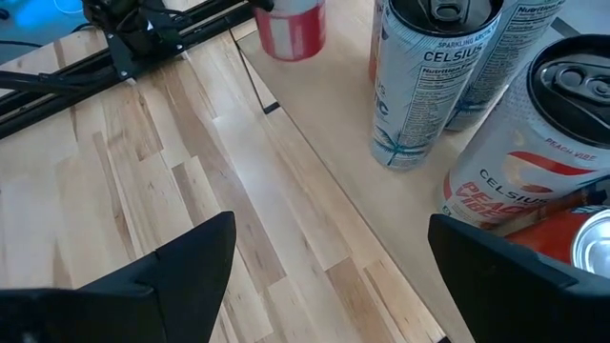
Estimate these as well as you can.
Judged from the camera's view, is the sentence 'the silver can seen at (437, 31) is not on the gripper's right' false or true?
false
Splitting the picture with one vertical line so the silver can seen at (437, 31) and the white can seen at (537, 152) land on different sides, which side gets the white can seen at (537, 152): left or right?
right
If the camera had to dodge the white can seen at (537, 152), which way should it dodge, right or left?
left
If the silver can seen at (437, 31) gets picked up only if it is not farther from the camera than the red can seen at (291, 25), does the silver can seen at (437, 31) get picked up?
yes
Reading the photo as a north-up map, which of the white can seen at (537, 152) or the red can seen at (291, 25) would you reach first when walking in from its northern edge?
the red can
